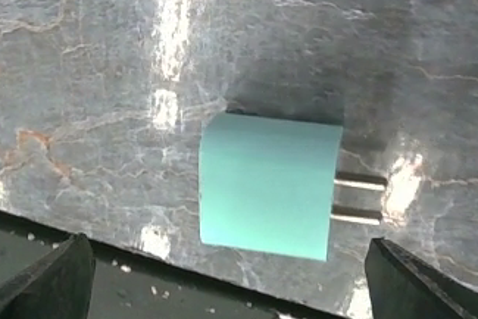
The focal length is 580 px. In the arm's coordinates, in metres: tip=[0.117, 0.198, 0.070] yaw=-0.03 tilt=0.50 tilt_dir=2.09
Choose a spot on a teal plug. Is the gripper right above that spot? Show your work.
Teal plug: pixel (271, 175)
Where the gripper would land: (258, 195)
Gap right in the picture ~ 0.004 m
Gap up in the picture ~ 0.007 m
Picture right, in the arm's axes = (cos(yaw), sin(yaw)) = (cos(-0.03), sin(-0.03)) = (1.000, -0.030)
Picture up, in the arm's axes = (-sin(yaw), cos(yaw)) = (0.030, 1.000)
Move = gap right * picture right + gap up * picture up = 0.004 * (1.000, -0.030) + 0.007 * (0.030, 1.000) = (0.004, 0.007) m
Goal = tip + move = (0.117, 0.198) + (0.004, 0.007) = (0.121, 0.205) m
Length of the move = sqrt(0.004**2 + 0.007**2) = 0.008 m
Lined up (within 0.02 m)? 0.008 < 0.02, so yes
